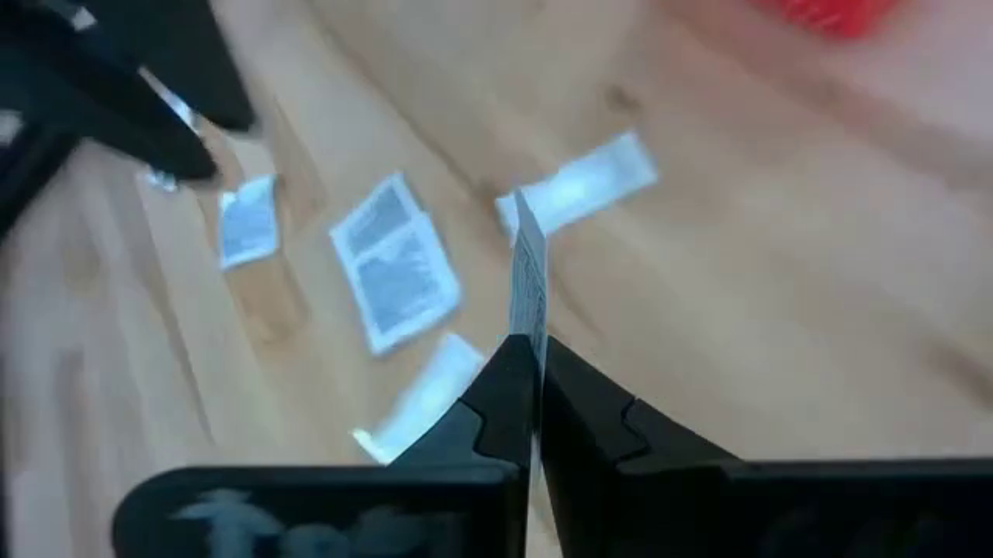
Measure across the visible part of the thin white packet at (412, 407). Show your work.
Real size ≈ 6.4 cm
Opposite edges: (369, 454), (470, 346)
Size in pixels = √((470 - 369)² + (454 - 346)²) = 148 px
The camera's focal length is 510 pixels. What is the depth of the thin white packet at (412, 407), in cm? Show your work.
Depth = focal length × real size / size in pixels = 510 × 6.4 / 148 = 22.1 cm
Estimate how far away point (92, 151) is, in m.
0.427
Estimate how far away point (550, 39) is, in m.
0.229
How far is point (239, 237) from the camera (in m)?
0.297
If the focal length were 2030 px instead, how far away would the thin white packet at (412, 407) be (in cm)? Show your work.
Depth = focal length × real size / size in pixels = 2030 × 6.4 / 148 = 87.8 cm
